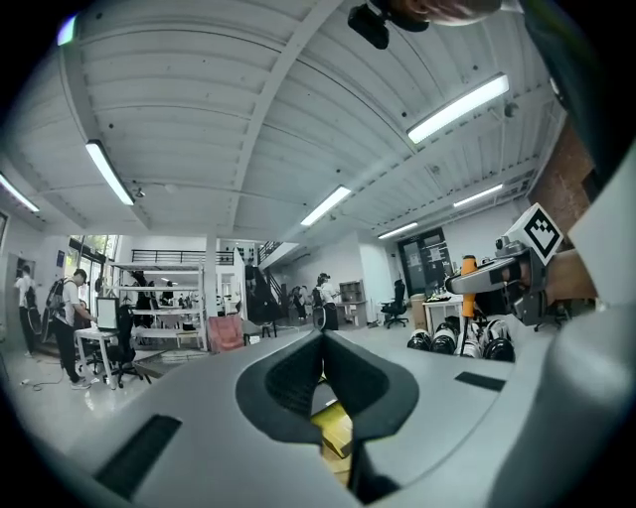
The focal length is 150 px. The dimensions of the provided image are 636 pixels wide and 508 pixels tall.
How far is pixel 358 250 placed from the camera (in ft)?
14.567

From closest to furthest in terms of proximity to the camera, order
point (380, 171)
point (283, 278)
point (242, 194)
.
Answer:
point (242, 194)
point (380, 171)
point (283, 278)

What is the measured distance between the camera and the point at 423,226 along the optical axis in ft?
16.013

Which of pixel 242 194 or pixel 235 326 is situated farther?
pixel 235 326

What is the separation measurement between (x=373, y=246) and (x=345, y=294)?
1.824m

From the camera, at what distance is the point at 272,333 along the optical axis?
3338 millimetres

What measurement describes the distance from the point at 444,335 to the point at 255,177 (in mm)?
3413

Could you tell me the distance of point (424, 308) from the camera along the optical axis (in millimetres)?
2030

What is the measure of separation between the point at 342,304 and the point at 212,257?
3.790 meters

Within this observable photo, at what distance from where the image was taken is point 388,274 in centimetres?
498.9

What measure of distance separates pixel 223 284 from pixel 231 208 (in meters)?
7.248

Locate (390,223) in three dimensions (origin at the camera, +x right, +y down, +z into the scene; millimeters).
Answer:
(2147, -988, 4434)

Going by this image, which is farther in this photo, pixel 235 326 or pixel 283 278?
pixel 283 278

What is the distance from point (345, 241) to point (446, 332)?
3.696 m

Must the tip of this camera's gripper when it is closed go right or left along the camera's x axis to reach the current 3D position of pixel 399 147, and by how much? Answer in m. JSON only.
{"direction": "right", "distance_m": 1.108}

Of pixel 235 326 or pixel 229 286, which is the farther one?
pixel 229 286

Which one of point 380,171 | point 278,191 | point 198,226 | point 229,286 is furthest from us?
point 229,286

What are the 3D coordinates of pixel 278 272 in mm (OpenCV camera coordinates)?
(-2137, 866, 7296)

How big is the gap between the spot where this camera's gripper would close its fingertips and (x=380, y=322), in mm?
4597

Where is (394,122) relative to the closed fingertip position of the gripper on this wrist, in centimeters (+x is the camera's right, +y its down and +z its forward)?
(86.1, -165.4, 124.3)

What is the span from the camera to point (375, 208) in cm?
353.0

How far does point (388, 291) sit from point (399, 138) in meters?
4.416

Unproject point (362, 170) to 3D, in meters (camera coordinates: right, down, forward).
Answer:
(0.649, -1.365, 2.178)

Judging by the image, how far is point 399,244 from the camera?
19.040 feet

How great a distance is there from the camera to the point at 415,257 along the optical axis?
530.9cm

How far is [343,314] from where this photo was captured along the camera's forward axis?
4704 millimetres

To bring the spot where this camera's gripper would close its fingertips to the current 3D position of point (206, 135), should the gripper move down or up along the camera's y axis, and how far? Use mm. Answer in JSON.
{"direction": "up", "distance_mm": 1407}
